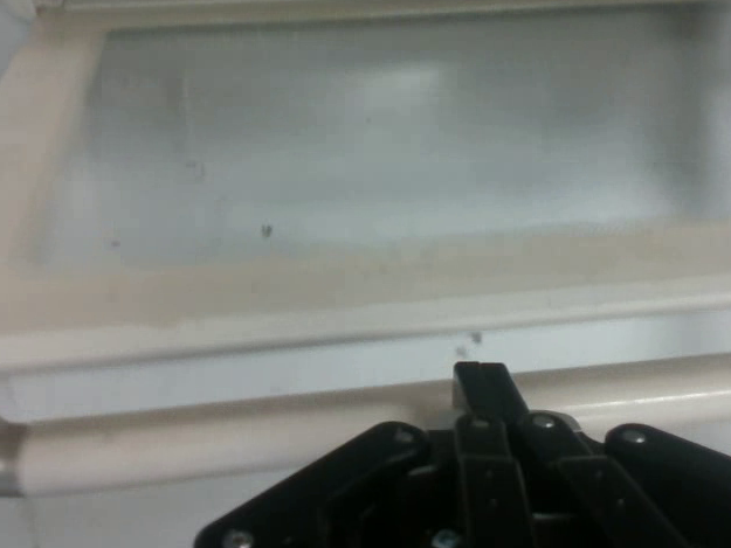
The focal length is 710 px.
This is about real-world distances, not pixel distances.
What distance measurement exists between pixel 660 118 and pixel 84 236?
307mm

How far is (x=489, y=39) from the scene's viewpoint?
1.306 ft

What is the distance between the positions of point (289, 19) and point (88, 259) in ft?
0.557

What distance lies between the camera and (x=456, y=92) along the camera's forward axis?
0.386 meters

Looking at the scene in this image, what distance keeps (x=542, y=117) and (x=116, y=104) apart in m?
0.226

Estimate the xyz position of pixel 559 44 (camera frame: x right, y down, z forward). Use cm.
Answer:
(10.9, -12.9, 40.0)

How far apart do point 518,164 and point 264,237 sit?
13.9 cm

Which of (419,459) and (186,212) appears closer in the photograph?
(419,459)

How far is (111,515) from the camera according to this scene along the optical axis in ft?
1.034

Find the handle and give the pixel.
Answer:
(282, 420)

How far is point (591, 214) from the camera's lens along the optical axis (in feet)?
1.207

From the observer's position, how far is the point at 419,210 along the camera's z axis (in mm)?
362

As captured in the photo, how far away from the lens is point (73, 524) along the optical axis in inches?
12.34

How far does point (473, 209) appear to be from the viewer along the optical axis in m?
0.364

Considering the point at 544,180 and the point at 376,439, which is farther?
the point at 544,180

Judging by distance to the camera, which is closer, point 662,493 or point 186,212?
point 662,493

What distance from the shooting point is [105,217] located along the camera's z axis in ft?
1.153

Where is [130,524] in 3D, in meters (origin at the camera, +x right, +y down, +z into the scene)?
(-0.104, 0.111, 0.315)
